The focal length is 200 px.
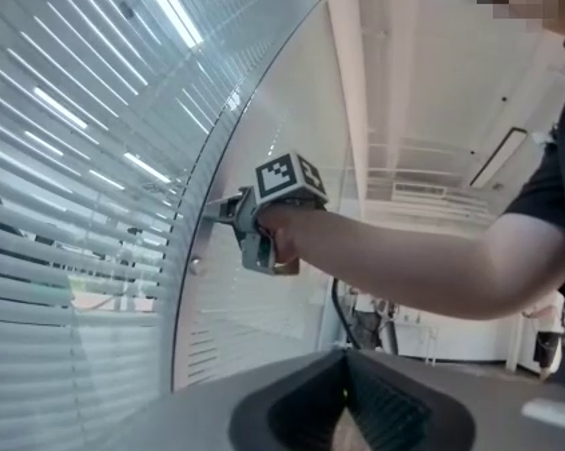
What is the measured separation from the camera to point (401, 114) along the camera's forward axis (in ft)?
6.91

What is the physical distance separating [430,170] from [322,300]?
3.01 m

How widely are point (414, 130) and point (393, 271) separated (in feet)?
9.62

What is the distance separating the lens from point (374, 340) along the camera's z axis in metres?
1.51

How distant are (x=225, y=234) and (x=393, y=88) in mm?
2524

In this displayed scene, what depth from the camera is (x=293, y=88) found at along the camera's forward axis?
1.907 ft

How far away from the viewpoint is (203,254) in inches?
13.36

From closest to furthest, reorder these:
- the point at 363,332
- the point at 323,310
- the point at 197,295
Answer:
the point at 197,295 → the point at 323,310 → the point at 363,332

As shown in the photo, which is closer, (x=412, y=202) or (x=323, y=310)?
(x=323, y=310)

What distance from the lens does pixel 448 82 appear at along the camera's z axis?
1.46 meters

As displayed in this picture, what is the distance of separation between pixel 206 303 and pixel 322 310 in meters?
0.99

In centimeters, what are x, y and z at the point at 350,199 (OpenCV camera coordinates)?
(62.4, -25.5, 181.0)

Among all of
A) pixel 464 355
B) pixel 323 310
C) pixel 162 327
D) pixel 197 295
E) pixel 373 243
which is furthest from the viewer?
pixel 464 355

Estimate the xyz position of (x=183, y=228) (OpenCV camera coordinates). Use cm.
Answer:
(-15.6, 0.3, 31.9)

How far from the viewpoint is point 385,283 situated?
18.6 cm

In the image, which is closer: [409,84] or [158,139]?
[158,139]

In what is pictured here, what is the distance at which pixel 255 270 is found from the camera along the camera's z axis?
27.2cm

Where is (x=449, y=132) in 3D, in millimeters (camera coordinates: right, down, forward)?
(2082, -1317, 1988)

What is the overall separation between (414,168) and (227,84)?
11.215ft

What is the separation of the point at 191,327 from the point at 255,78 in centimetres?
51.8

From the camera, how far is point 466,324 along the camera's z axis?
210.6 centimetres

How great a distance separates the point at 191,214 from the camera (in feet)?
1.08

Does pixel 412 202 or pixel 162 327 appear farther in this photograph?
pixel 412 202
